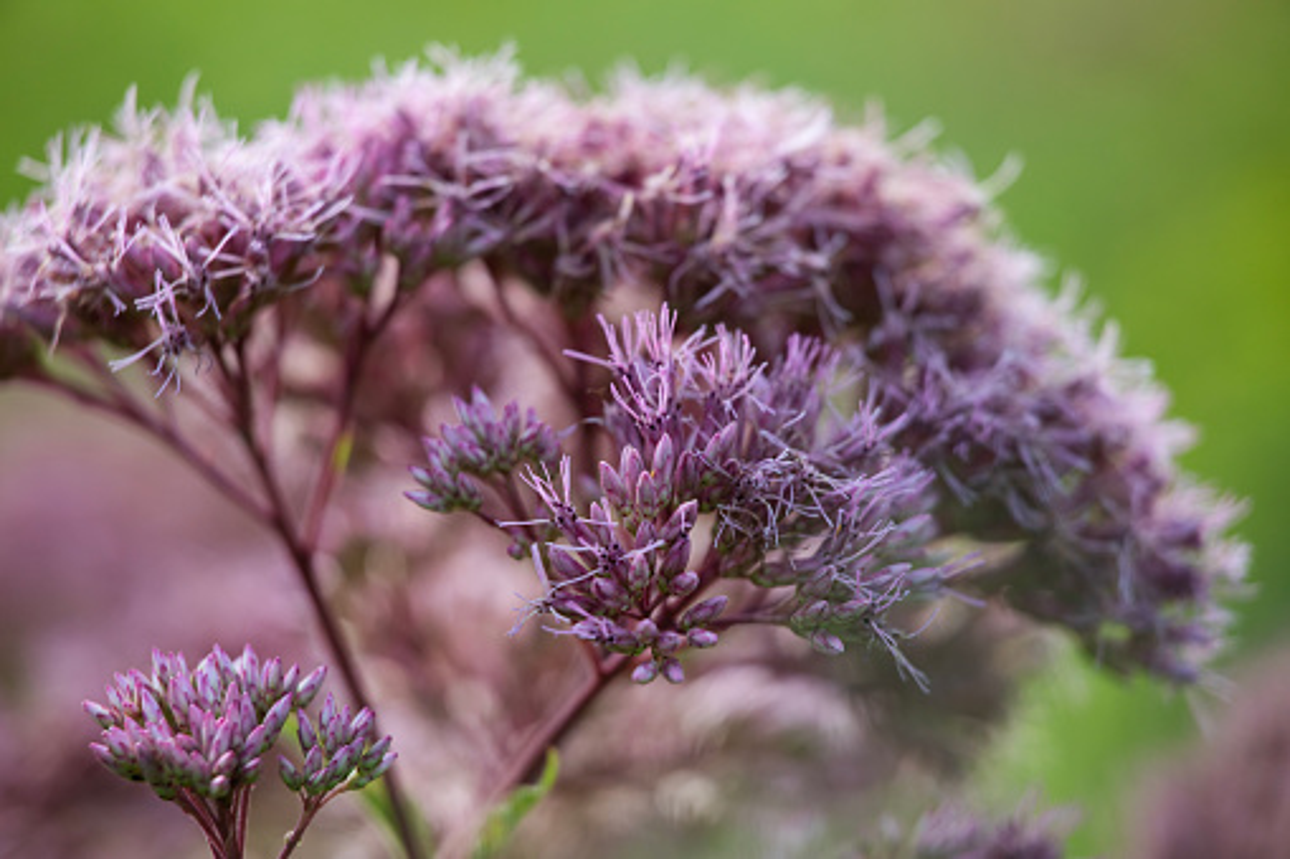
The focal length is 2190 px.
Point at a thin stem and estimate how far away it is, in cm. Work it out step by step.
Position in the image: (556, 728)
Edge pixels: (487, 807), (622, 655)
Size in pixels = √((622 − 487)² + (807 − 655)²) = 203 px
Real size ≈ 1.8 cm
Depth = focal length × real size / size in pixels = 2190 × 1.8 / 203 = 19.4 cm
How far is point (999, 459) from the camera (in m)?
0.188
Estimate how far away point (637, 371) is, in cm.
16.8
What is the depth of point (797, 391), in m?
0.174
